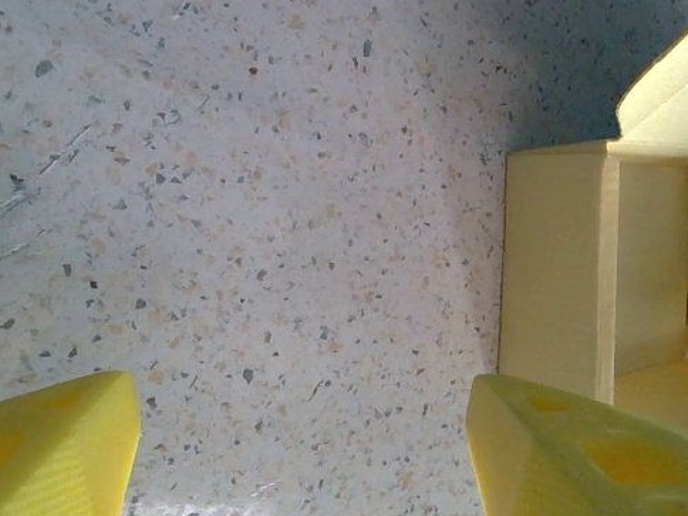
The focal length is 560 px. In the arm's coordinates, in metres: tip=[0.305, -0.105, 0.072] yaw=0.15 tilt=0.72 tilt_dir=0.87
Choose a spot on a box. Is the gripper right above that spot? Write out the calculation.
Box: pixel (633, 195)
Where the gripper would land: (173, 323)
Gap right in the image ≈ 0.211 m
Gap up in the image ≈ 0.032 m
Image right, in the arm's axes = (cos(yaw), sin(yaw)) = (cos(0.15), sin(0.15)) = (0.989, 0.149)
Image up, in the arm's axes = (-sin(yaw), cos(yaw)) = (-0.149, 0.989)
Move = gap right × image right + gap up × image up = 0.211 × (0.989, 0.149) + 0.032 × (-0.149, 0.989) = (0.204, 0.063) m
Goal = tip + move = (0.305, -0.105) + (0.204, 0.063) = (0.509, -0.042) m
Distance to move = √(0.204² + 0.063²) = 0.214 m
Lined up (within 0.02 m)? 0.214 ≥ 0.02, so no
